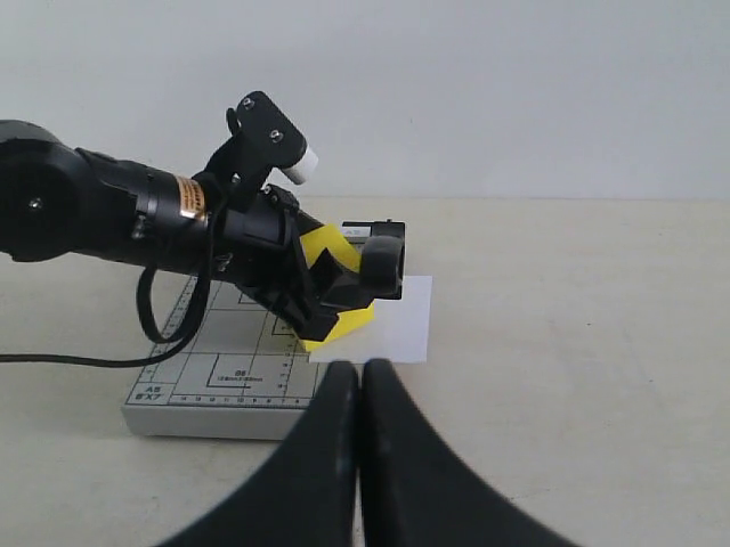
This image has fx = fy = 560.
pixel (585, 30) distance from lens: 22.3 inches.
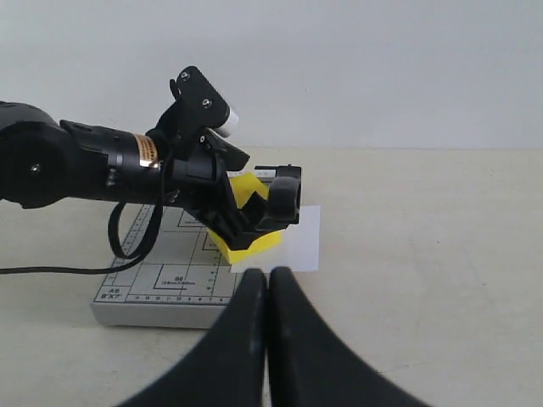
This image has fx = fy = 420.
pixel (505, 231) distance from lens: 20.2 inches.
